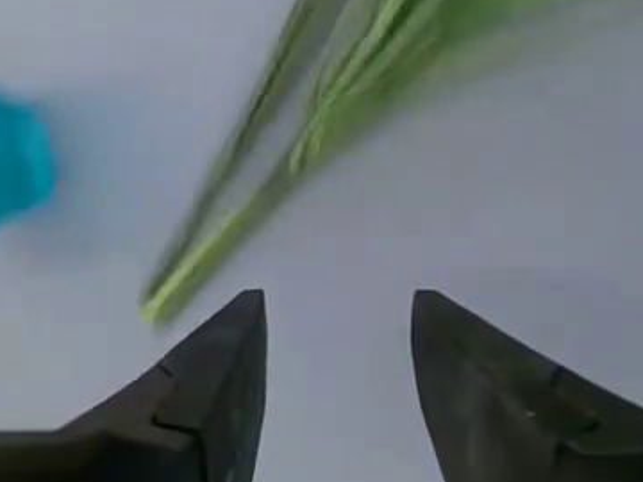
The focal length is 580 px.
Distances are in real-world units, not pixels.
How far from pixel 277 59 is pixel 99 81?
8.7 centimetres

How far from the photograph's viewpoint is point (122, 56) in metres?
0.223

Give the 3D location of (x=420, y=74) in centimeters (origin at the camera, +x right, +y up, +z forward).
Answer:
(3.0, 5.1, 17.4)

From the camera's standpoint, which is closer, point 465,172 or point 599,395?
point 599,395

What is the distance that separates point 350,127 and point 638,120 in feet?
0.268

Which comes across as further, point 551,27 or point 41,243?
point 41,243

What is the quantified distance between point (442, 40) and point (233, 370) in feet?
0.421

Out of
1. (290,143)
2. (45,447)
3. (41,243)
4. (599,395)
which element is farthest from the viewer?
(41,243)

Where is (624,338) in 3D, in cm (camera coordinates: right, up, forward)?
(8.6, -2.8, 17.0)

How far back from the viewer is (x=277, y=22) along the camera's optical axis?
190mm

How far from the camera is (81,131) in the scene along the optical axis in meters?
0.244

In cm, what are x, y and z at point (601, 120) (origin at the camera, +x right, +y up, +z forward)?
(7.5, 3.3, 15.8)

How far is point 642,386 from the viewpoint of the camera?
0.563ft

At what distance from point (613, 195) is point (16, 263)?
0.890 feet

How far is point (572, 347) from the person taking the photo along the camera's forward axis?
17.7cm

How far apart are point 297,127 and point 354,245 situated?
0.045 meters

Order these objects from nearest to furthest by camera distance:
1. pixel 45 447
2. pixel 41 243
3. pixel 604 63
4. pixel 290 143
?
1. pixel 45 447
2. pixel 604 63
3. pixel 290 143
4. pixel 41 243

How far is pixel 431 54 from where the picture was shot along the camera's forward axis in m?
0.169

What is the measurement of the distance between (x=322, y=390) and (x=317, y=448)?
0.027 metres

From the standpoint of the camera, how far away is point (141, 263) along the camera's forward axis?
0.819 feet

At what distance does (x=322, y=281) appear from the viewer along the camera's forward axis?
21.1 cm

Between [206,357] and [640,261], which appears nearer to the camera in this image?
[206,357]

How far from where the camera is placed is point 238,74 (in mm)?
203
